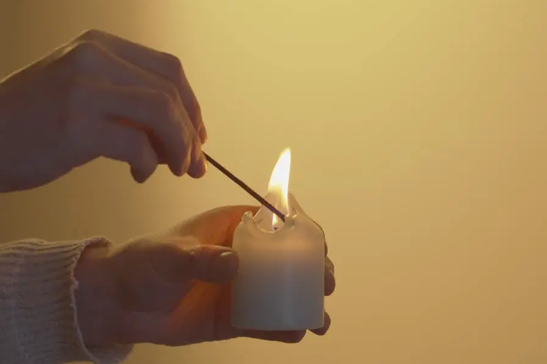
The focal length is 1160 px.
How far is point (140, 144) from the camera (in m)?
0.626
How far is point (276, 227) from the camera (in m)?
0.674
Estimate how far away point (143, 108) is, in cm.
62.0
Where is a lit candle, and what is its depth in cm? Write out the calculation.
Pixel: (278, 263)
Endpoints: (276, 328), (286, 149)
Size in pixels = sqrt((286 - 276)**2 + (328 - 149)**2) = 179 px
True size ~ 10.3 cm
Depth = focal length * true size / size in pixels = 1160 * 10.3 / 179 = 66.7 cm
